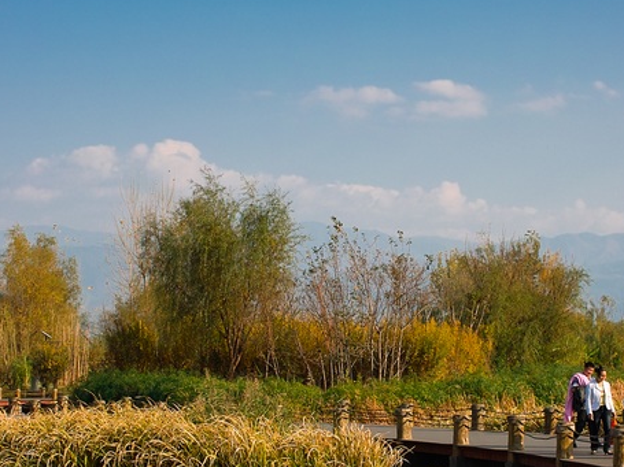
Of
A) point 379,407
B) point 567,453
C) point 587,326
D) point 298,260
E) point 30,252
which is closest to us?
point 567,453

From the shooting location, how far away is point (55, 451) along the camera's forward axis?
18418mm

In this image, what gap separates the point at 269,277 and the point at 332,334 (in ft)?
6.94

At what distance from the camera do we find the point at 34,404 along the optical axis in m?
25.1

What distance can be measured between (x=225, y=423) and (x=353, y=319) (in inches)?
380

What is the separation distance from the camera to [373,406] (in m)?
23.6

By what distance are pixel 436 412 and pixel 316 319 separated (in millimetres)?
4733

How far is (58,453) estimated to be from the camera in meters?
18.4

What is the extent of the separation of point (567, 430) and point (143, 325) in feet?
52.0

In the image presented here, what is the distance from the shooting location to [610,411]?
17338 millimetres

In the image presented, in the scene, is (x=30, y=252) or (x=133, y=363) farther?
(x=30, y=252)

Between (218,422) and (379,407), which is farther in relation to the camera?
(379,407)

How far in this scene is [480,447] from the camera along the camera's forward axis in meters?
19.0

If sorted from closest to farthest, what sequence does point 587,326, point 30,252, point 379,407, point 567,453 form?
point 567,453, point 379,407, point 587,326, point 30,252

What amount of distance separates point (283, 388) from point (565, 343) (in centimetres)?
1087

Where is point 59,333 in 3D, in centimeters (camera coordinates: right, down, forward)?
(-818, 325, 3733)

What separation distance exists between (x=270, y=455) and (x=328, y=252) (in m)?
11.2

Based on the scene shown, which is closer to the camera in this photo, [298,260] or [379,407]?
[379,407]

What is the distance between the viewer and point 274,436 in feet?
58.2

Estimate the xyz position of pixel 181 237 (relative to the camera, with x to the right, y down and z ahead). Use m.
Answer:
(-3.18, 0.11, 28.23)

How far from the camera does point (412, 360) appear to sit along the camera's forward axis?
1069 inches

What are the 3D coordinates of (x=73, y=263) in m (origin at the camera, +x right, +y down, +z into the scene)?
(-12.37, 1.58, 59.92)

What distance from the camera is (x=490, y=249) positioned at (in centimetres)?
3723
